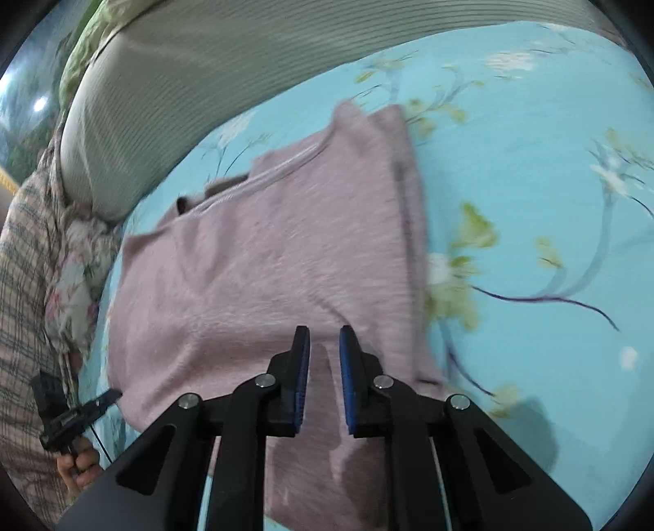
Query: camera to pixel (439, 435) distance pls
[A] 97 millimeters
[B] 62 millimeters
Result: [B]
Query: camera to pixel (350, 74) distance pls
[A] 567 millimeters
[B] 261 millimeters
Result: [B]
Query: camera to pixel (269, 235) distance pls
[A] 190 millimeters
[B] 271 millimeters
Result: [A]
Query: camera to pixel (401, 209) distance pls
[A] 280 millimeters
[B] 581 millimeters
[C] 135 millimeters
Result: [C]
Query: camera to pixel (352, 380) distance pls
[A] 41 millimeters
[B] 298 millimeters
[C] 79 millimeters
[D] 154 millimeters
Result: [C]
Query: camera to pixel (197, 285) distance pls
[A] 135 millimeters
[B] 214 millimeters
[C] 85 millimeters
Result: [B]
